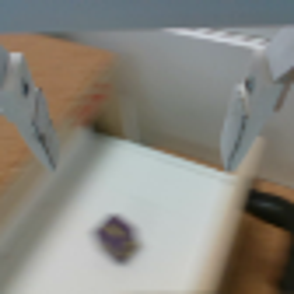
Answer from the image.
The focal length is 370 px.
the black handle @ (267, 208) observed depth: 44.8 centimetres
